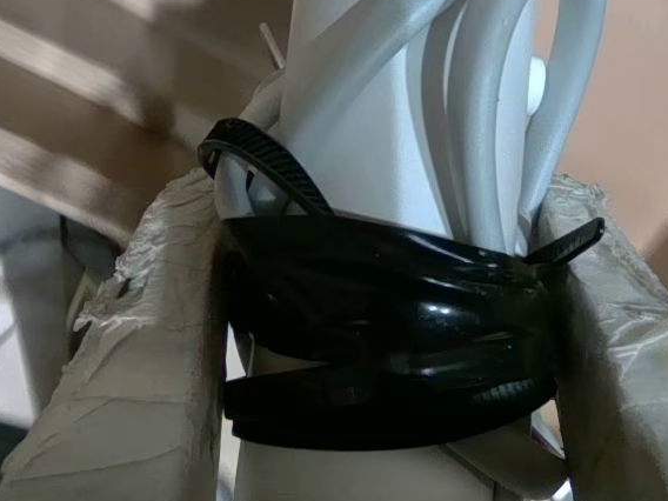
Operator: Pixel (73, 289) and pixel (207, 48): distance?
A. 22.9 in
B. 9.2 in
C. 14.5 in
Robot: B
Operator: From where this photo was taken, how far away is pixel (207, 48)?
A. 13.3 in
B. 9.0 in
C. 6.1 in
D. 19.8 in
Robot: D
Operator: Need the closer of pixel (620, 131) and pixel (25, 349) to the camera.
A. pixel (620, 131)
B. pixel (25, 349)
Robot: A
